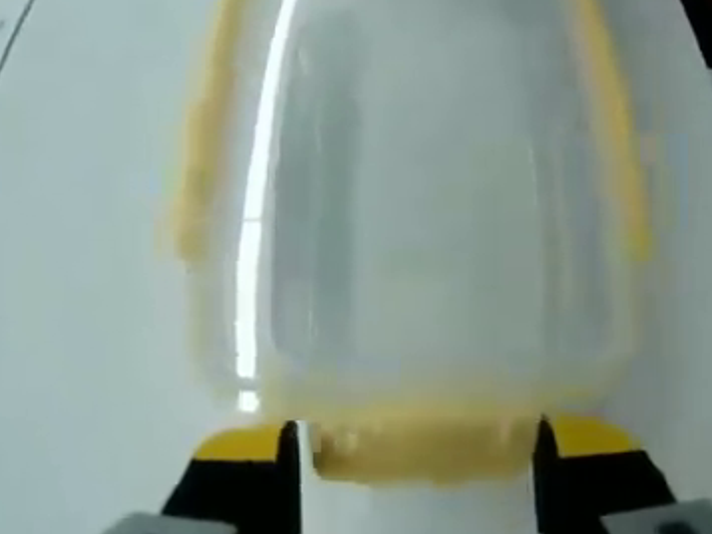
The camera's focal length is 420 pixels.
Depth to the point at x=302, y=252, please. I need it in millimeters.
approx. 196 millimeters
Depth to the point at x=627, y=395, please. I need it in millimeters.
approx. 172 millimeters
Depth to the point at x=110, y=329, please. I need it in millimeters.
approx. 199 millimeters
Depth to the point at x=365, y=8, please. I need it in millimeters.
approx. 212 millimeters
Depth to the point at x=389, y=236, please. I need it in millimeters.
approx. 193 millimeters
